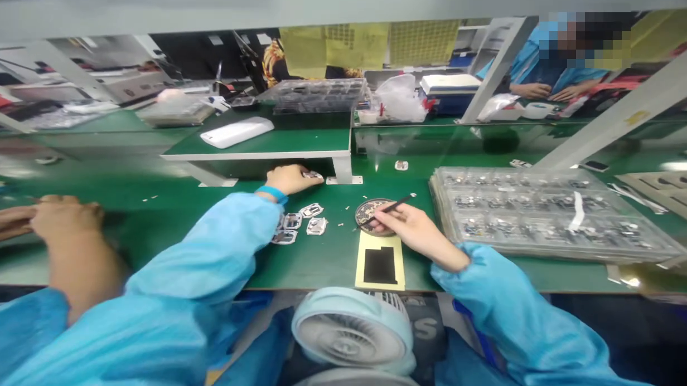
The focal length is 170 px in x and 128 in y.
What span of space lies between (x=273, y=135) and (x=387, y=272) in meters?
0.469

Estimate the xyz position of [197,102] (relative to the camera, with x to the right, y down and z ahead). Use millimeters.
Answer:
(-693, -578, 878)

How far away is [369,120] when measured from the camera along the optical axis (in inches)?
28.06

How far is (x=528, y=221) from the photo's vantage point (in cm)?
27.5

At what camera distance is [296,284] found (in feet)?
1.020

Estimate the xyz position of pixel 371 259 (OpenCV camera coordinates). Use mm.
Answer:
(54, 165, 326)

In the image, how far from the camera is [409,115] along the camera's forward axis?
69.5 centimetres

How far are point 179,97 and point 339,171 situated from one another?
110.9 centimetres

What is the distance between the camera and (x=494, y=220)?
0.953 ft

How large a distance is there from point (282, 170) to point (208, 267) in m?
0.249

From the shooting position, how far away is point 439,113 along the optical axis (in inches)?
27.52

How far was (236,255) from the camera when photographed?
0.260m

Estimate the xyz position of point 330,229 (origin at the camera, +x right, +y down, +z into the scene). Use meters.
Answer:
(-0.026, 0.105, 0.381)

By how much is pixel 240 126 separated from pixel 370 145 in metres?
0.576

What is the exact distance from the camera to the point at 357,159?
33.99 inches

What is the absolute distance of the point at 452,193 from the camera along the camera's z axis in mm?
345
